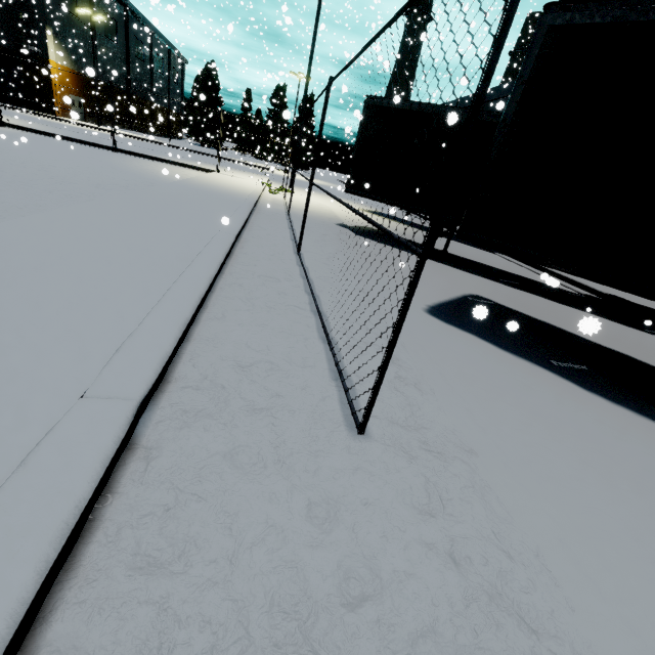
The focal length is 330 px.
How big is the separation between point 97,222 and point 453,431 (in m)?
5.98

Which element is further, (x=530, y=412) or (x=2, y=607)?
(x=530, y=412)

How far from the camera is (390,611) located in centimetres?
151

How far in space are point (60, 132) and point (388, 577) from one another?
26297mm

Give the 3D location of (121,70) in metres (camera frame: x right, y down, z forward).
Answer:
(-30.05, -37.50, 47.72)

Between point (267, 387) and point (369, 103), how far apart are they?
1063cm

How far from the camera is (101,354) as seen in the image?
7.97 feet

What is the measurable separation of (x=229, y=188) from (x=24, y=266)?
1079 cm

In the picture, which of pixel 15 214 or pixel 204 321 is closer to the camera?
pixel 204 321

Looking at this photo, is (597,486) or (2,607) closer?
(2,607)

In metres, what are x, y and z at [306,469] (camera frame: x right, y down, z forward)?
(-0.13, 0.91, 2.10)

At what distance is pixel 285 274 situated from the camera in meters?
5.51

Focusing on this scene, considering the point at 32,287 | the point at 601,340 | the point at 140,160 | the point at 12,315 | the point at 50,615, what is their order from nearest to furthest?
1. the point at 50,615
2. the point at 12,315
3. the point at 32,287
4. the point at 601,340
5. the point at 140,160

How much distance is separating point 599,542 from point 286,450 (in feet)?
7.38

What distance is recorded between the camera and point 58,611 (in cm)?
127

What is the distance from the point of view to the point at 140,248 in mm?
4648

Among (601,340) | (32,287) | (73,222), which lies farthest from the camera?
(601,340)

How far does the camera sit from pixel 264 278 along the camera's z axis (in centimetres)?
512

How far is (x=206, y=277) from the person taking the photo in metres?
4.14

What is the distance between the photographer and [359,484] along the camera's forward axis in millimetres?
2082

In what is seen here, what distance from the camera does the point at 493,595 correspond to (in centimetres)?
168

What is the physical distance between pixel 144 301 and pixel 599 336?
8362mm

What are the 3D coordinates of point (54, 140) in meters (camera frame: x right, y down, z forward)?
(-13.13, -8.99, 15.77)
